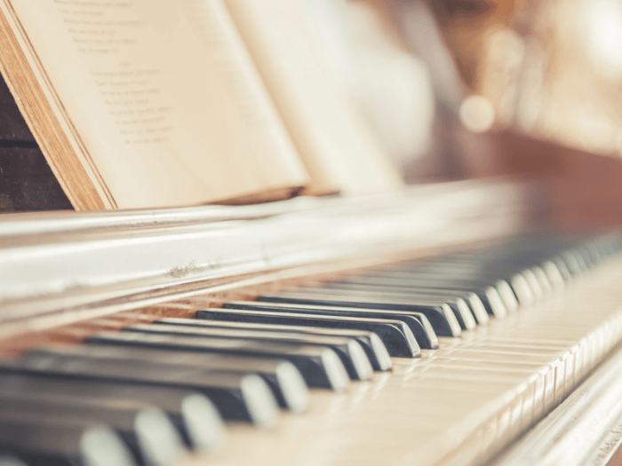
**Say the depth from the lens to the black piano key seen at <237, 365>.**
I'd estimate 29.1 centimeters.

